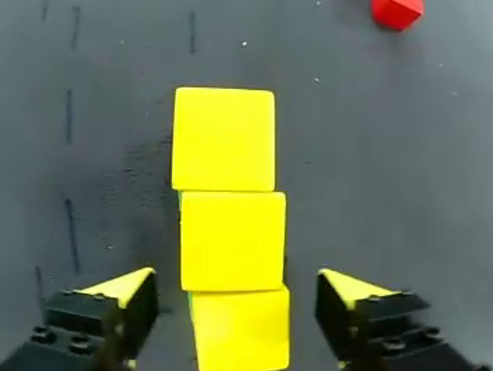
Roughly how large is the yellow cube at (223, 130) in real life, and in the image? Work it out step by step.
Physical size ≈ 3.0 cm
Edges: (223, 89), (223, 191)
Apparent size = 191 - 89 = 102 px
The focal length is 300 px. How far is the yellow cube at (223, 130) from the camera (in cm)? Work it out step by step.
Depth = focal length · physical size / apparent size = 300 · 3.0 / 102 = 8.8 cm
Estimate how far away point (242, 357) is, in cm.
8.1
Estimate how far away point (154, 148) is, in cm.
17.2
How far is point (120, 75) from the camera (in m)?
0.174
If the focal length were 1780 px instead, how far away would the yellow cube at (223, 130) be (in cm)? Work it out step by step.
Depth = focal length · physical size / apparent size = 1780 · 3.0 / 102 = 52.4 cm
